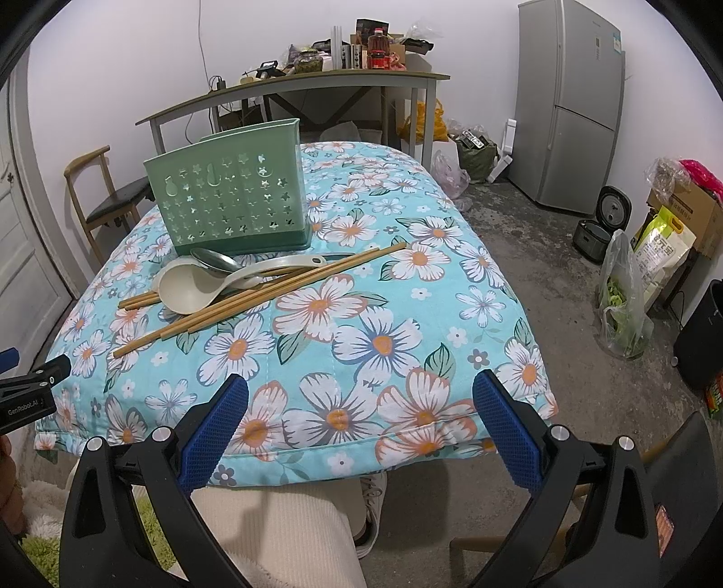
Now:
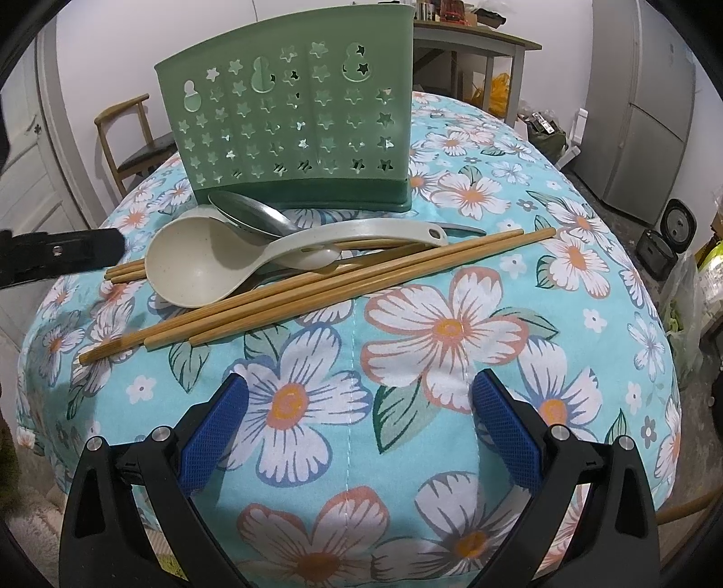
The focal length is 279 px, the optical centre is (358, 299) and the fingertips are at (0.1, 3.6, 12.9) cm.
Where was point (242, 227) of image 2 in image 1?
[210, 268]
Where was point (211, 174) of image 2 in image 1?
[186, 235]
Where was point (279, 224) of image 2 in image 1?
[231, 265]
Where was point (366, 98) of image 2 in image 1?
[273, 185]
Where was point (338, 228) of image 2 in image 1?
[260, 264]
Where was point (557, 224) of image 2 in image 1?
[412, 238]
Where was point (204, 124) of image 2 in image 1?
[180, 204]
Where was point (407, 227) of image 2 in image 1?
[301, 259]
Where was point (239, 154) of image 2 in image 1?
[203, 223]
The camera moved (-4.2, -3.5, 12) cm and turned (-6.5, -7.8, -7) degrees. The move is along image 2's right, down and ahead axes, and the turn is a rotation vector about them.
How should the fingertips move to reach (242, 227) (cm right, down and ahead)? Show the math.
Match in image 1: (210, 268)
Lens distortion: too large to triangulate
Estimated depth ≈ 15.2 cm
Right of the camera ≈ -6.9 cm
Down from the camera ≈ -4.2 cm
From the fingertips = (right, down, depth) - fingertips = (-6.9, -4.2, 15.2) - (0.1, 3.6, 12.9) = (-7.0, -7.8, 2.3) cm
Is that point where the fingertips would close? no
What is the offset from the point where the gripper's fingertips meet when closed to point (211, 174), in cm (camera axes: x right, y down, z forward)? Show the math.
Match in image 1: (186, 235)
Lens distortion: too large to triangulate
Estimated depth ≈ 18.5 cm
Right of the camera ≈ -11.8 cm
Down from the camera ≈ -10.0 cm
From the fingertips = (right, down, depth) - fingertips = (-11.8, -10.0, 18.5) - (0.1, 3.6, 12.9) = (-11.9, -13.6, 5.6) cm
Is that point where the fingertips would close? no
